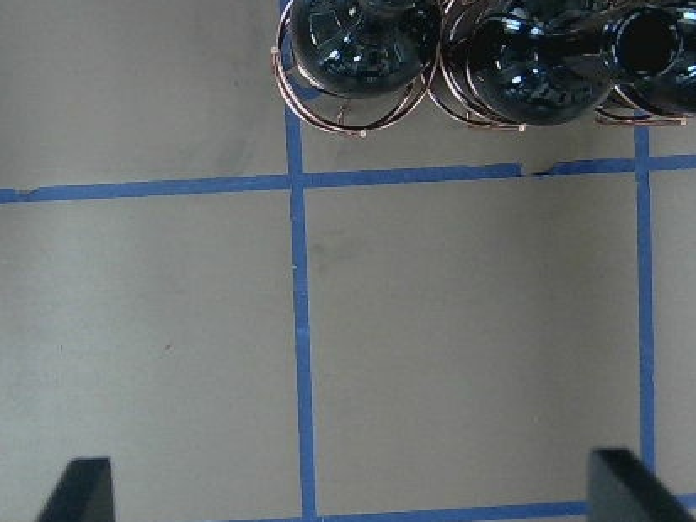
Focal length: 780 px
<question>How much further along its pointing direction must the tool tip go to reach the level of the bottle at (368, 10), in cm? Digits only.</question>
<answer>15.6</answer>
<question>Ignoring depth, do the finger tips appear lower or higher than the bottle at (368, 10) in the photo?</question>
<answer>lower</answer>
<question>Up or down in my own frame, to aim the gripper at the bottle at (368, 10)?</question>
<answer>up</answer>
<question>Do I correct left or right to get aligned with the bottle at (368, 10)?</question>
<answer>right</answer>
